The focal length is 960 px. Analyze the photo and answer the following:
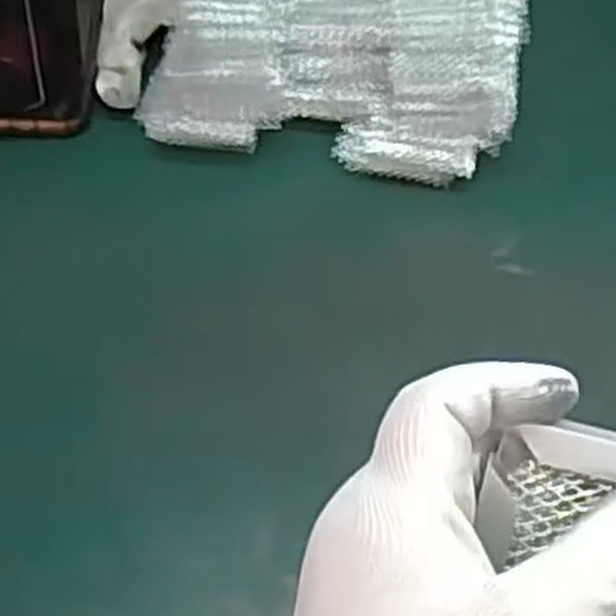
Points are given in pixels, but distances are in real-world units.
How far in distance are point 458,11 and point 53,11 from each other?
42.2cm

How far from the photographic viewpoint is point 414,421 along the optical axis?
25.5cm

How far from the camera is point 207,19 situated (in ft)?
1.993

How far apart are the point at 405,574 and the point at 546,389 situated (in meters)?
0.064

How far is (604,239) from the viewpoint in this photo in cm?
61.6

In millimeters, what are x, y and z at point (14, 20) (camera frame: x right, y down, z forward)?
(-243, -234, 828)

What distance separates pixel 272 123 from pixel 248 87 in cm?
2.5

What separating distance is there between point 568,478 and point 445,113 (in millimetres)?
365

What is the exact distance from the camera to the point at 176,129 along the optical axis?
0.621 meters

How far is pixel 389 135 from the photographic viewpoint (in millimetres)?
613

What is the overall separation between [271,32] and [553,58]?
9.51 inches

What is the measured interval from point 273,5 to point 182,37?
59mm

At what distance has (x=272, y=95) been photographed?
2.012 feet

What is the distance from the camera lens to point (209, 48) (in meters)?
0.604

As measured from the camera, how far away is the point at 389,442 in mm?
259

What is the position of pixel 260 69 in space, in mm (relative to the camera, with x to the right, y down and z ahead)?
(-29, -142, 607)

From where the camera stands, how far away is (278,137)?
64.2cm

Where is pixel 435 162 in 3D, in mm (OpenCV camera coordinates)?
(78, -87, 609)
